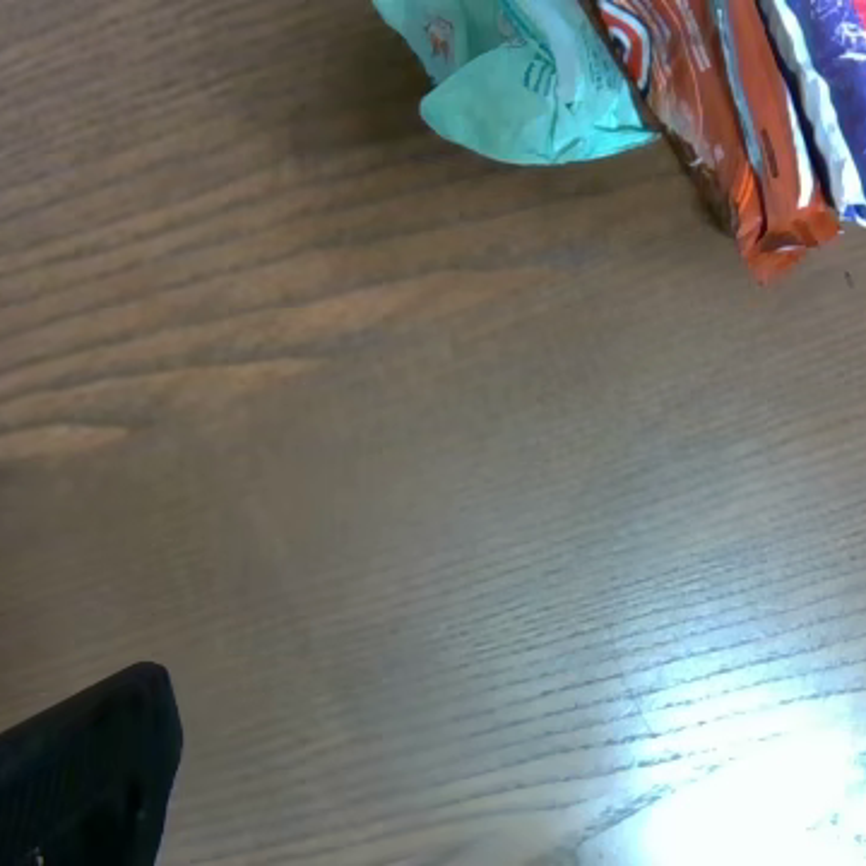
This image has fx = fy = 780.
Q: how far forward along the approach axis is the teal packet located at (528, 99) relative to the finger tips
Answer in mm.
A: 170 mm.
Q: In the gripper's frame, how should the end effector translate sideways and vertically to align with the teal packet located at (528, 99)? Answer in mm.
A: Left: 4 mm, up: 60 mm.
